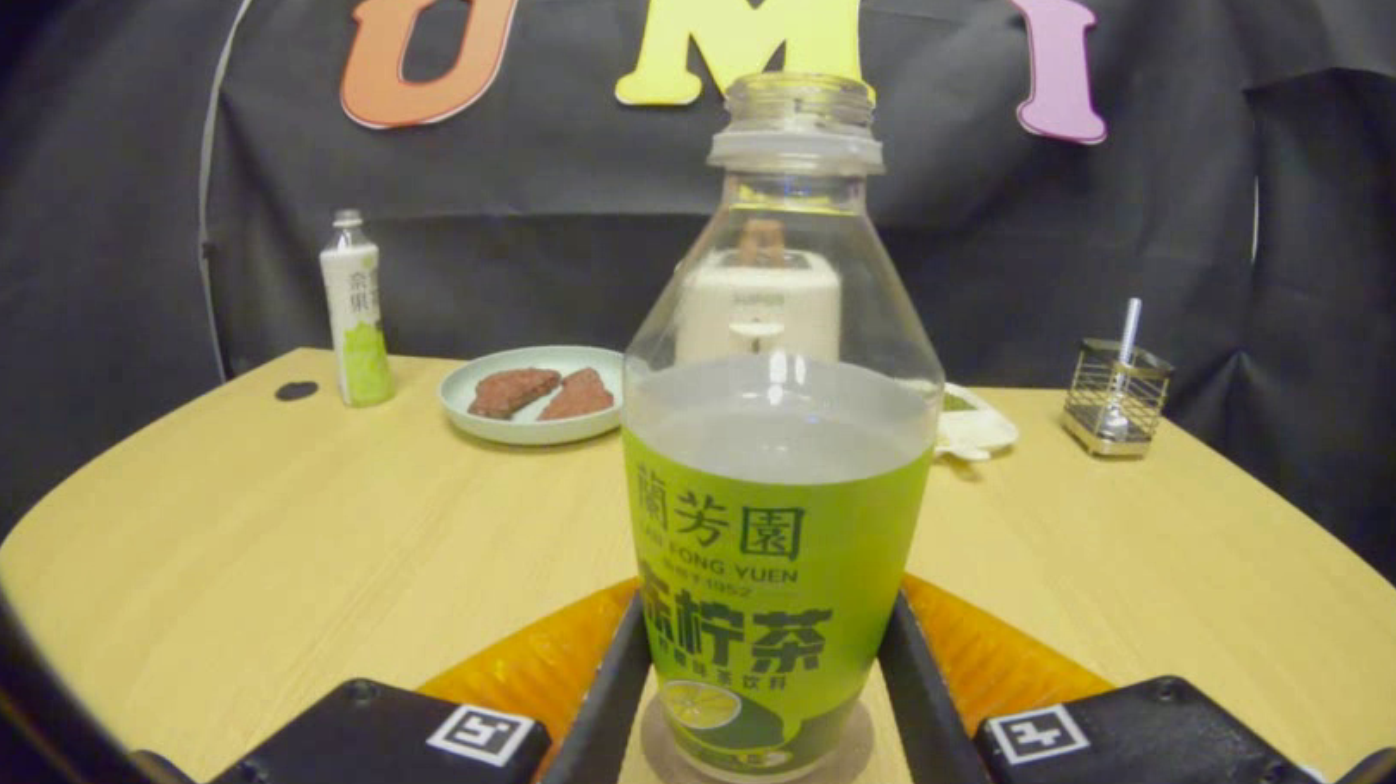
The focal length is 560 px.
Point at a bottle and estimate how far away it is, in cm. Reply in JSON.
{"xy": [783, 369], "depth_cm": 9.1}
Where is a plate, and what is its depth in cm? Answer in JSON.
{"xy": [523, 429], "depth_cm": 38.8}
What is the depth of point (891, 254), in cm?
70.0
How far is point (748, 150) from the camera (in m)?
0.095
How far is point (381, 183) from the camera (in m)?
0.573
